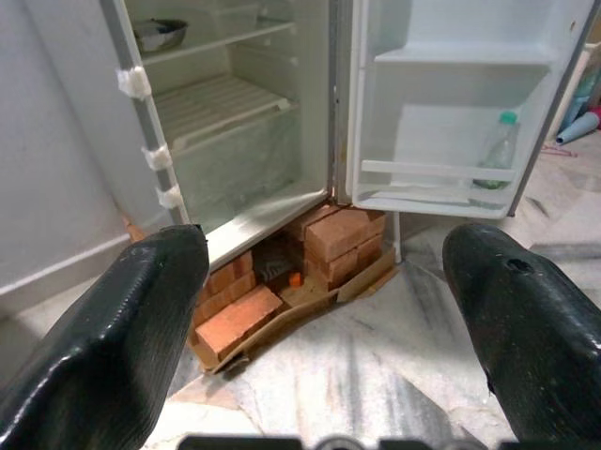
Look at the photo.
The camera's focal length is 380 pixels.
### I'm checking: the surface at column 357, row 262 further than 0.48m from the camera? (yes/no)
yes

